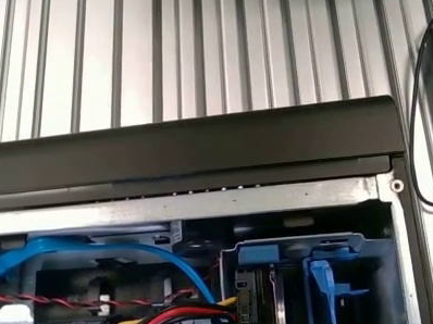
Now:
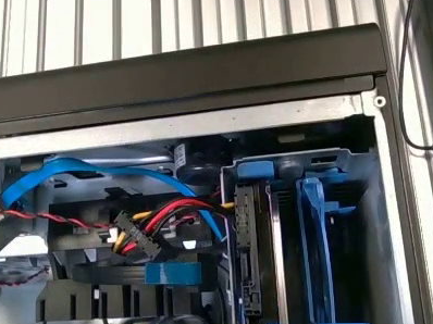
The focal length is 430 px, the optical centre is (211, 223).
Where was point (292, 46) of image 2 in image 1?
[300, 119]
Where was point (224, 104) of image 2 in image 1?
[225, 184]
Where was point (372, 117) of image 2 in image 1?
[389, 203]
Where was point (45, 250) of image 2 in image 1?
[30, 321]
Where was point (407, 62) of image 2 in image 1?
[418, 114]
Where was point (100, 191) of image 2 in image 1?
[91, 261]
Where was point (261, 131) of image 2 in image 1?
[266, 214]
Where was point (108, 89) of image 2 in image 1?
[98, 163]
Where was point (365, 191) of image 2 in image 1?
[378, 269]
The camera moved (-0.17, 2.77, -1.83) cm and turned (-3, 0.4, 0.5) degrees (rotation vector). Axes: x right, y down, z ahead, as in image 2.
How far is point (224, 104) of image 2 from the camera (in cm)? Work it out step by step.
Same point in image 1: (225, 184)
Lens distortion: small
With the camera's turn undone = (225, 184) rotated by (3, -0.4, -0.5) degrees = (222, 161)
Parallax in y = 161 - 104 = 57 px
Pixels from centre = 161 - 223 = -62 px
Depth = (focal length · move down - pixels from centre · move ahead) / parallax = (430 · 2.77 - (-62) · (-1.83)) / 57 = (1191.1 - 113.46) / 57 = 1077.64 / 57 = 18.9 cm
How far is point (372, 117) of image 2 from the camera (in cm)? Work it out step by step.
Same point in image 1: (389, 203)
Lens distortion: small
With the camera's turn undone = (389, 203) rotated by (3, -0.4, -0.5) degrees = (386, 179)
Parallax in y = 179 - 117 = 62 px
Pixels from centre = 179 - 223 = -44 px
Depth = (focal length · move down - pixels from centre · move ahead) / parallax = (430 · 2.77 - (-44) · (-1.83)) / 62 = (1191.1 - 80.52) / 62 = 1110.58 / 62 = 17.9 cm
